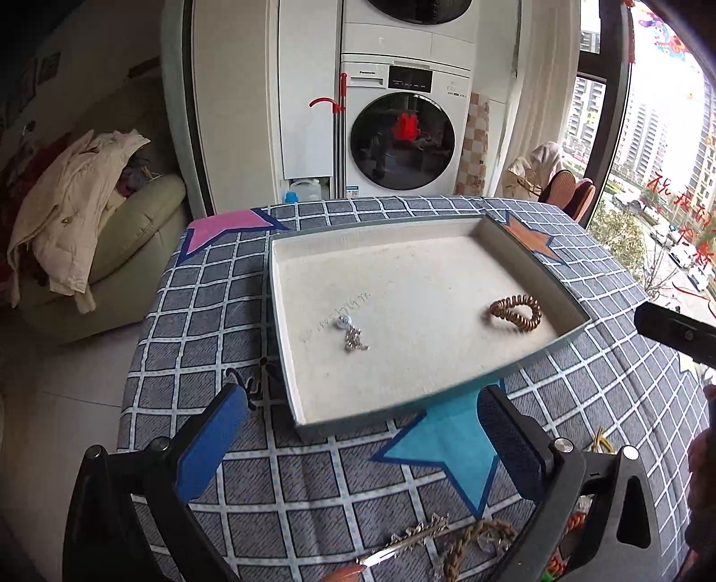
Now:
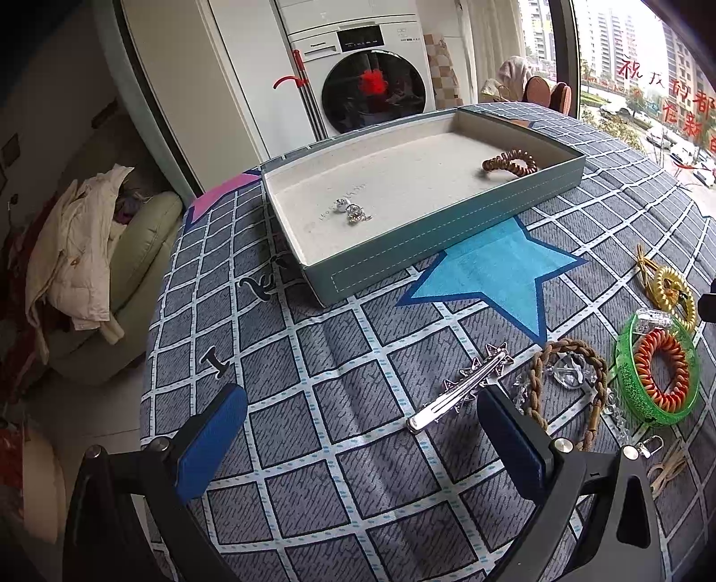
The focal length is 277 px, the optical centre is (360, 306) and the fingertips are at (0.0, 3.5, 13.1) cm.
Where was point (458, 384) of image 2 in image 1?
[401, 540]
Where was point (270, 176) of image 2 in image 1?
[277, 244]
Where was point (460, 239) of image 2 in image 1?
[443, 401]
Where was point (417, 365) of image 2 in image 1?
[374, 515]
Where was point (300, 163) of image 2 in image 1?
[311, 239]
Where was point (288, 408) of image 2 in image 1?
[262, 520]
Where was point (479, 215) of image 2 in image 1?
[468, 383]
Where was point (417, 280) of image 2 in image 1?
[393, 437]
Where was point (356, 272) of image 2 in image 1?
[340, 424]
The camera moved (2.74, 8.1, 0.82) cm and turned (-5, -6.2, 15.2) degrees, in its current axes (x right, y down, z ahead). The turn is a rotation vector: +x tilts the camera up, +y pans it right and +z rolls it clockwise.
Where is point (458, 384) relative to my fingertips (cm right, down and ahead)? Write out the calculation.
Match in image 1: (401, 540)
Lens distortion: too large to triangulate
Depth ~ 11.7 cm
Right of the camera ~ 4.4 cm
Down from the camera ~ 3.6 cm
Offset = (right, down, depth) - fingertips = (4.4, 3.6, 11.7) - (0.0, 3.5, 13.1) = (4.4, 0.1, -1.4) cm
Is that point where the fingertips would close? maybe
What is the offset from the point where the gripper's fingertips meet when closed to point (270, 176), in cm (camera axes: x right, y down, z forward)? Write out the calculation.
Match in image 1: (277, 244)
Lens distortion: too large to triangulate
Depth ~ 28.5 cm
Right of the camera ~ -10.6 cm
Down from the camera ~ -15.1 cm
Offset = (right, down, depth) - fingertips = (-10.6, -15.1, 28.5) - (0.0, 3.5, 13.1) = (-10.6, -18.6, 15.4) cm
Is that point where the fingertips would close? no
